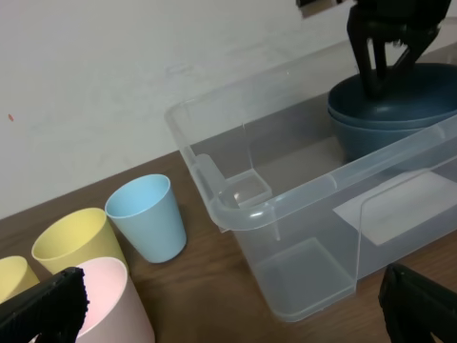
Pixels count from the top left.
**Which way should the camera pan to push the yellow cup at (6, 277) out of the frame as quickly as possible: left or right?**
right

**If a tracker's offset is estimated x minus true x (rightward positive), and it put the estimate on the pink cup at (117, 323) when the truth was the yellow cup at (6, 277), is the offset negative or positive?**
positive

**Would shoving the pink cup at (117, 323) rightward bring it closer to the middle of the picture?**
yes

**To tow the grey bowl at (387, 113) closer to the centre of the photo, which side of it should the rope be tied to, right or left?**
left

